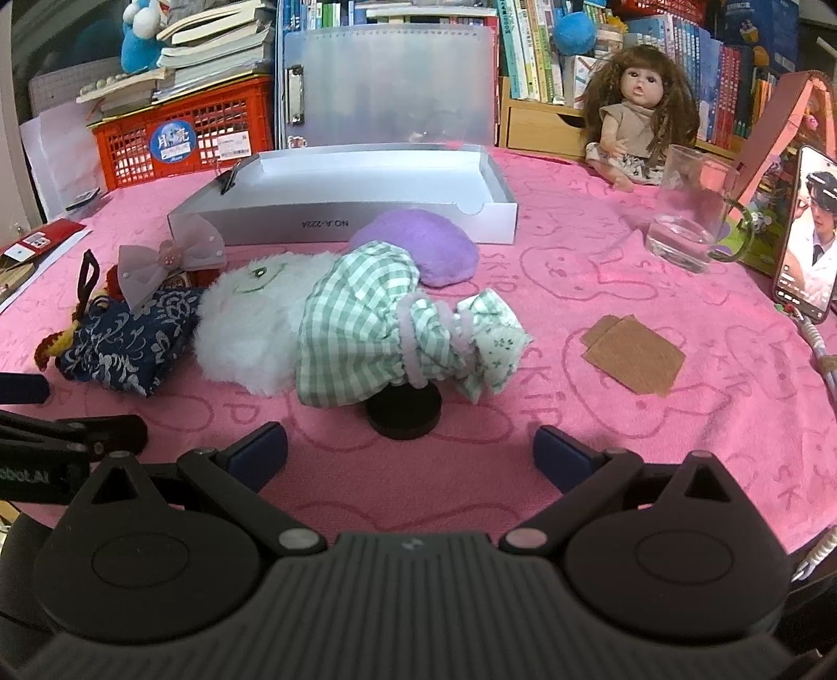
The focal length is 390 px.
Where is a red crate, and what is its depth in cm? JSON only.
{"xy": [236, 107], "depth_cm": 50.4}
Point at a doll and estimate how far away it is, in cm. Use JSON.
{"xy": [641, 107], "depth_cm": 43.3}
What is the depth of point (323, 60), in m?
0.47
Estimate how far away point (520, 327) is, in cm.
15.2
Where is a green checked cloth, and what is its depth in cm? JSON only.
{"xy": [350, 352], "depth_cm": 14.7}
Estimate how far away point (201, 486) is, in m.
0.07
